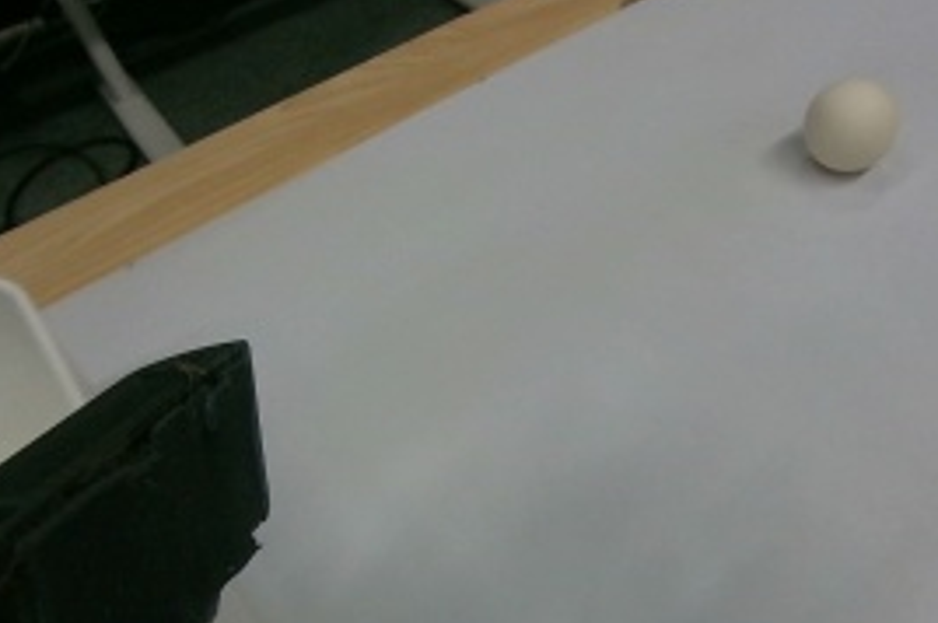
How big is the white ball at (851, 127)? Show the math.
Physical size: about 3.8 cm
Endpoints: (819, 94), (880, 156)
Size in pixels = sqrt((880 - 819)^2 + (156 - 94)^2) = 87 px
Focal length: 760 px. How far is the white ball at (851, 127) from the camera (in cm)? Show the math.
Depth = focal length * physical size / size in pixels = 760 * 3.8 / 87 = 33.2 cm
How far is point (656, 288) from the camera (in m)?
0.31
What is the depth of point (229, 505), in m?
0.08
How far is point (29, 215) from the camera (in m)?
1.38
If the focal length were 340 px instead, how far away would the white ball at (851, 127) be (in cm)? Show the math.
Depth = focal length * physical size / size in pixels = 340 * 3.8 / 87 = 14.9 cm
